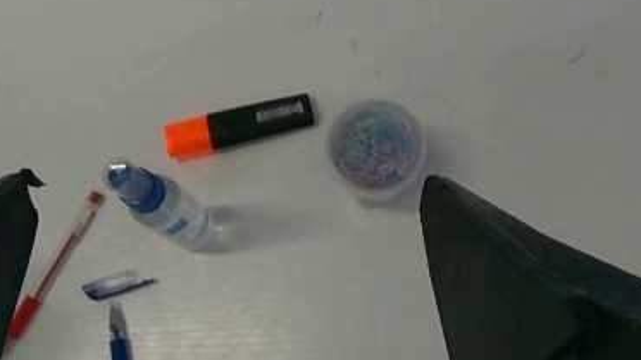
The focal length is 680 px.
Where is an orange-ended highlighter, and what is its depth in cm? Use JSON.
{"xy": [199, 136], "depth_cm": 47.4}
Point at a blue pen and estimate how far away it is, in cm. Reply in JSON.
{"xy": [119, 335], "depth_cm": 44.3}
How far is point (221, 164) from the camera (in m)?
0.48
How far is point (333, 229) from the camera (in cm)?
44.2
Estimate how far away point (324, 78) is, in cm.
48.5
